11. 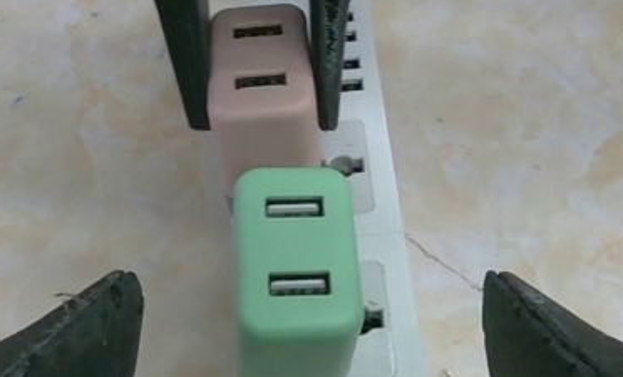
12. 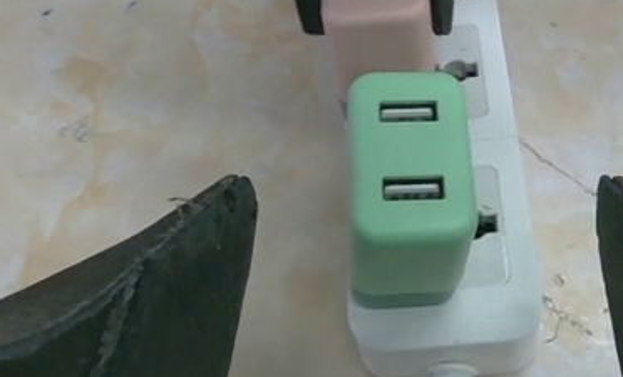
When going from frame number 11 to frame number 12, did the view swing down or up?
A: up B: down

B

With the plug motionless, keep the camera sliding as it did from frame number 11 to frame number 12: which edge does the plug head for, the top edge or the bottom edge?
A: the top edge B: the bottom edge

A

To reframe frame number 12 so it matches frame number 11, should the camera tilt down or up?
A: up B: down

A

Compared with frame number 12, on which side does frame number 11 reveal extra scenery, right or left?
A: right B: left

A

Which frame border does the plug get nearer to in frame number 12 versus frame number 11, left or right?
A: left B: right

B

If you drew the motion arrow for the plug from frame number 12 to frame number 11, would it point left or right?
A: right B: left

B

